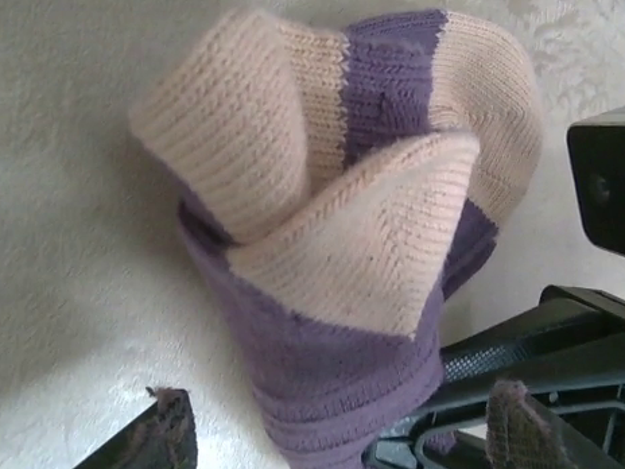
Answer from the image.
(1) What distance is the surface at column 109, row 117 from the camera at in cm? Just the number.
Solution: 11
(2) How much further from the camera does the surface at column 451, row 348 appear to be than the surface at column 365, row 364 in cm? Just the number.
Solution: 4
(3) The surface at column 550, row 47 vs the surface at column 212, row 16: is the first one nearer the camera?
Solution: no
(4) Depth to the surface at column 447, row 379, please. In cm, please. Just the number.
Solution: 14
